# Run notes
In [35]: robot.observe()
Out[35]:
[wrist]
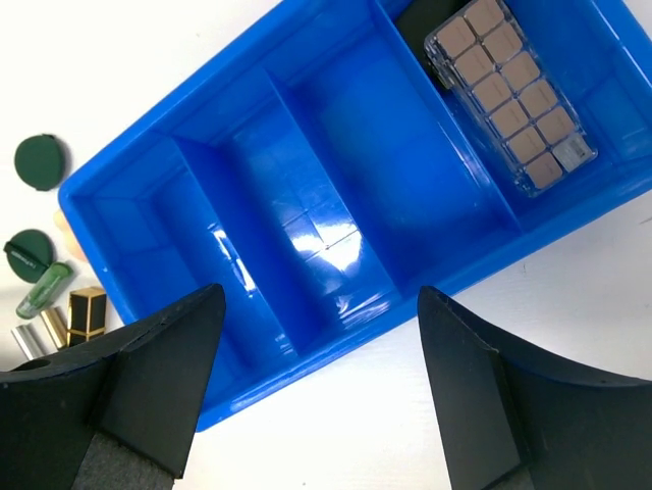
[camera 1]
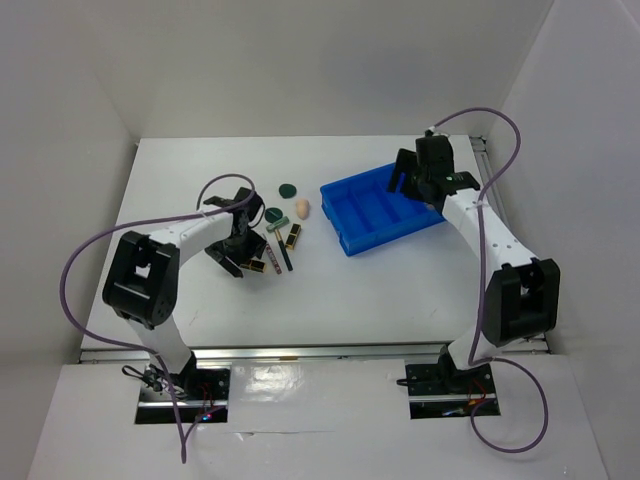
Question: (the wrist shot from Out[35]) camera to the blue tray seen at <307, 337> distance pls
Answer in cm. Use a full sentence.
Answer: From the lens, the blue tray seen at <307, 337> is about 29.4 centimeters away.

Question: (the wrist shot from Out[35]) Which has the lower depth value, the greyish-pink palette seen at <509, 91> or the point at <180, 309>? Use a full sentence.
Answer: Of the greyish-pink palette seen at <509, 91> and the point at <180, 309>, the lower depth value goes to the point at <180, 309>.

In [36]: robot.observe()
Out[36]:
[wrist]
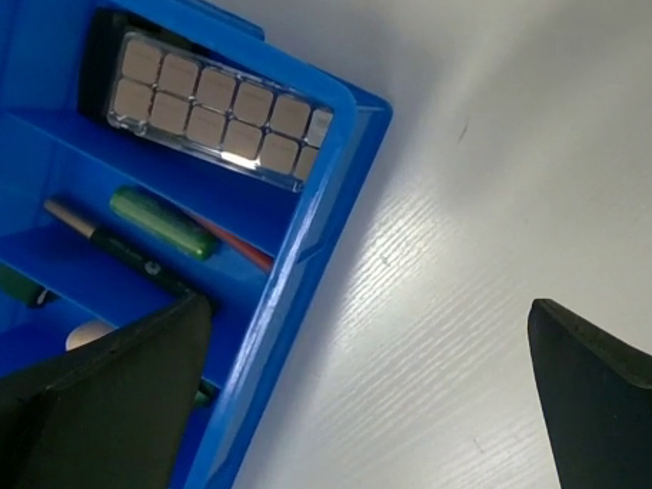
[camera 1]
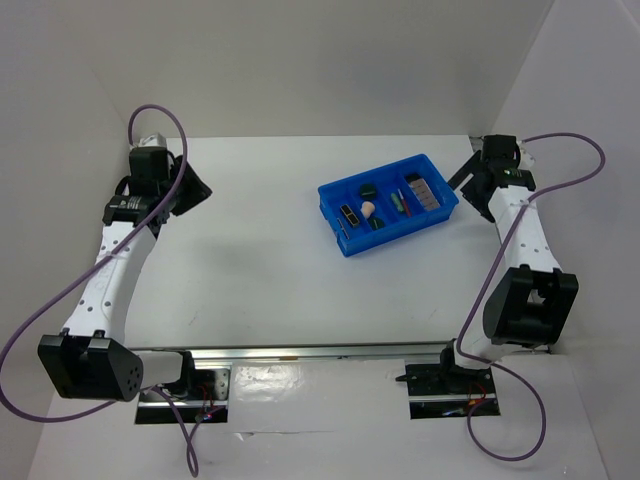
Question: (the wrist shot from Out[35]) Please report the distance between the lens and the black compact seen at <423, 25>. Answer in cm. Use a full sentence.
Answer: The depth at the black compact seen at <423, 25> is 26.8 centimeters.

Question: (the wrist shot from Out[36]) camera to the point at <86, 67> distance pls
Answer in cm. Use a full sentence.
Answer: The distance from the camera to the point at <86, 67> is 33.2 centimeters.

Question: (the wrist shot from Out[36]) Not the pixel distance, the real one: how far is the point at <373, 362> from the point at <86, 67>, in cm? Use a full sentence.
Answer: A string stretched from the point at <373, 362> to the point at <86, 67> would measure 23.9 centimeters.

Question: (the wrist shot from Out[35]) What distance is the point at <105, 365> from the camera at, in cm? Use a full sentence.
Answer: In camera coordinates, the point at <105, 365> has a depth of 7.6 centimeters.

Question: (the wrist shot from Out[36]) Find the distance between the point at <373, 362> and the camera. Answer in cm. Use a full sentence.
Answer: Looking through the camera, the point at <373, 362> is about 34.4 centimeters away.

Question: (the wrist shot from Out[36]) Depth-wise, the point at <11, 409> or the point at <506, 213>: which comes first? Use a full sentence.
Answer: In the comparison between the point at <11, 409> and the point at <506, 213>, the closer to the camera is the point at <11, 409>.

